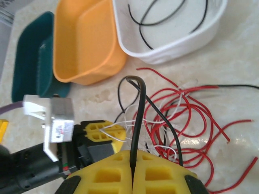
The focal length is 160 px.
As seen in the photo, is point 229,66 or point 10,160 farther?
point 229,66

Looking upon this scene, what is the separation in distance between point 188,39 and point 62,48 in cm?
28.7

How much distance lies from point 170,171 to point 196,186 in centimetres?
1.3

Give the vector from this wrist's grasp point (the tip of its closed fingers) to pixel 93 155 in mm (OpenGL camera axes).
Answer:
(-50, -42, -124)

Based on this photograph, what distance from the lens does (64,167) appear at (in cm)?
19.1

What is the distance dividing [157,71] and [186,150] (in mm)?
143

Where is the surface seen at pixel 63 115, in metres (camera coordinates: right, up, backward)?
(-0.069, -0.018, -0.167)

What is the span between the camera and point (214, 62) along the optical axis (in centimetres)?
24.8

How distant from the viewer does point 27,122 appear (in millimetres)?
461

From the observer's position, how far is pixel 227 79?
0.234 metres

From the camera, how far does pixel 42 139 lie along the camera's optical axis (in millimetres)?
412

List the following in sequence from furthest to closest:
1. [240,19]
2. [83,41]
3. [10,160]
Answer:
[83,41], [240,19], [10,160]

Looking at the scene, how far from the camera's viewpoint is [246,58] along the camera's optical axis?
22.8cm

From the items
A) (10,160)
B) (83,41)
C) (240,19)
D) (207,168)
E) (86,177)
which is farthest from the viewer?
(83,41)

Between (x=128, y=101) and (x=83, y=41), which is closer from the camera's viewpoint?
(x=128, y=101)

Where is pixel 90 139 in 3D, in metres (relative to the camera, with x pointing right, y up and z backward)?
(-0.053, -0.056, -0.217)

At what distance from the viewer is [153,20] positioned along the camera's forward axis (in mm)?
318

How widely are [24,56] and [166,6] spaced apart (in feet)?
1.347

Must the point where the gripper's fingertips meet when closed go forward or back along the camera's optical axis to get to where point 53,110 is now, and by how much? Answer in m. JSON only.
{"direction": "forward", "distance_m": 0.075}

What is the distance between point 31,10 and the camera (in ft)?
1.998

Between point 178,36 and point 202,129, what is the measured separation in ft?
0.544

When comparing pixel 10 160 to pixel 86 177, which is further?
pixel 10 160

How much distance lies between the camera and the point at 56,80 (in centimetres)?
34.5

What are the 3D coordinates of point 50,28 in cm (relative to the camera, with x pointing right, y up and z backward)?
(-23.0, 20.5, -45.7)

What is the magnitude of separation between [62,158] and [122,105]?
0.493 feet

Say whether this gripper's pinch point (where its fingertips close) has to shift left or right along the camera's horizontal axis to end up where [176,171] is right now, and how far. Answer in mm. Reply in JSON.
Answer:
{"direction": "right", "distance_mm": 19}

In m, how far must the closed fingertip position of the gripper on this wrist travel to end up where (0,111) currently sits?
0.157
